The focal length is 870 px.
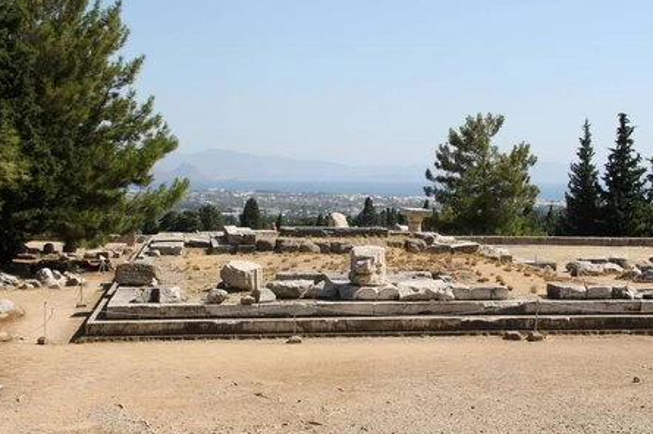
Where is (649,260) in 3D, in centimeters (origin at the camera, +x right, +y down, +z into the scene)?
(991, 133, 2655)

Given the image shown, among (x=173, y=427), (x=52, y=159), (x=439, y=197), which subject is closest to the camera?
(x=173, y=427)

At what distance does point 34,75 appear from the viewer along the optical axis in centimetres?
2446

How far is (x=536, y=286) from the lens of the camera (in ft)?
63.2

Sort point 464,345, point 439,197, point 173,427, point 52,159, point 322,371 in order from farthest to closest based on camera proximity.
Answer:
point 439,197 > point 52,159 > point 464,345 > point 322,371 > point 173,427

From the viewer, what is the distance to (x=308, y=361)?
509 inches

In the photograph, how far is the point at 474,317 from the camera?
15.6 m

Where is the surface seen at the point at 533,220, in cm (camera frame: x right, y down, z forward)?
(1113, 20, 4658)

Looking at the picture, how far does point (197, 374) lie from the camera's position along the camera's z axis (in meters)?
12.0

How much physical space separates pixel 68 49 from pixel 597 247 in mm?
19456

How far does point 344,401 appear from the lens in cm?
1063

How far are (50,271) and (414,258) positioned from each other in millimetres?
9616

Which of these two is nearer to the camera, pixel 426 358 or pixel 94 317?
pixel 426 358

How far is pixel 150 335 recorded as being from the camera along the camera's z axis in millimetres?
14881

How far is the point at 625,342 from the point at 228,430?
8320mm

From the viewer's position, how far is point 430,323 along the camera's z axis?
50.5ft

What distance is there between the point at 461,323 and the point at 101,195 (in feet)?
43.2

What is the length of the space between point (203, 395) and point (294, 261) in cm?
1217

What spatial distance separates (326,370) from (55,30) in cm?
1682

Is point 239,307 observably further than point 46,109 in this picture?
No

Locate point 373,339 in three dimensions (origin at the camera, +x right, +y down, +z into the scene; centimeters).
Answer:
(81, 211, 1493)

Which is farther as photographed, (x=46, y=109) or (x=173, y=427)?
(x=46, y=109)

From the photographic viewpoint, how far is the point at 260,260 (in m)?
23.4
